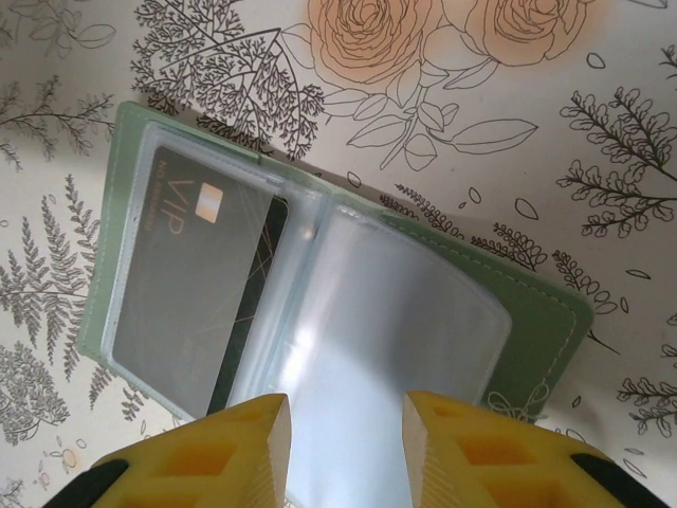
Input: Should the black credit card at column 209, row 228 be slid right or left to be centred horizontally, assuming the camera doesn't move?
(A) left (B) right
Output: B
Input: Can you tell if the sage-green card holder at column 250, row 279 is to the left of your hand?
(A) No (B) Yes
Output: B
Input: Should the gripper be moved down or up in the picture so that it moves away from the black credit card at column 209, row 228?
(A) down (B) up
Output: A
